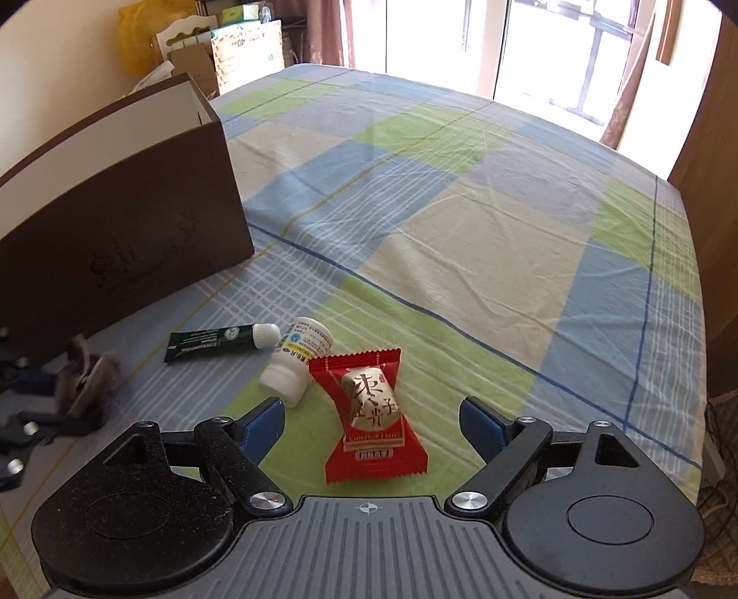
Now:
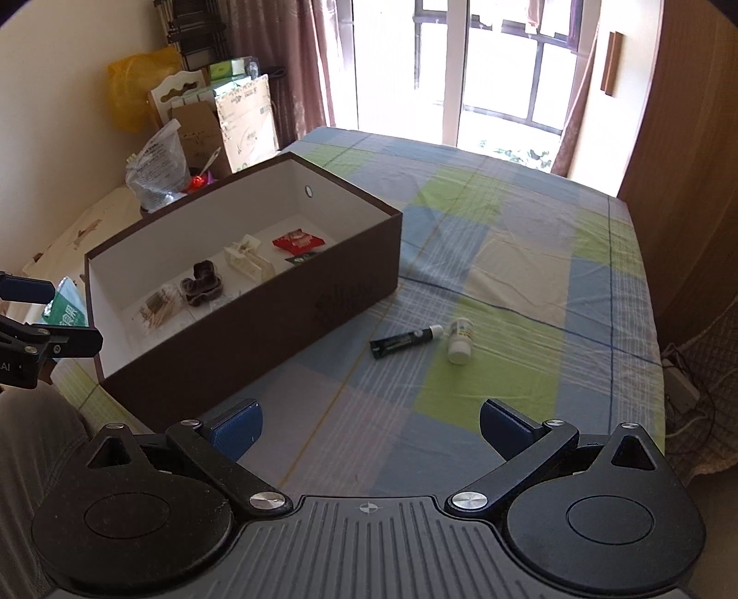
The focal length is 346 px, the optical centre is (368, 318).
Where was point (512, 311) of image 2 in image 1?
[440, 319]
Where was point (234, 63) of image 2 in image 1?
[246, 8]
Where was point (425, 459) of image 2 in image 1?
hidden
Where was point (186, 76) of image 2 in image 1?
[197, 21]
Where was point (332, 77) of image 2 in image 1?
[356, 27]
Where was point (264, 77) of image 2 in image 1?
[276, 23]
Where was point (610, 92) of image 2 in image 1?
[666, 61]
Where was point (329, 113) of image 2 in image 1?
[349, 64]
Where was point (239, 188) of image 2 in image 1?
[122, 119]
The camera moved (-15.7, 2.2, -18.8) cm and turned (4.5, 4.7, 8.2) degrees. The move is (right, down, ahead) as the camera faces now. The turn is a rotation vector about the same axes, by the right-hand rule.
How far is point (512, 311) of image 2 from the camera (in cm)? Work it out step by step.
Same point in image 1: (440, 319)
Lens distortion: too large to triangulate
Depth by eye ≈ 42.1 cm
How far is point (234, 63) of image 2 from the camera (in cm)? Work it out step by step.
Same point in image 1: (246, 8)
Lens distortion: too large to triangulate
Depth by eye ≈ 115.3 cm
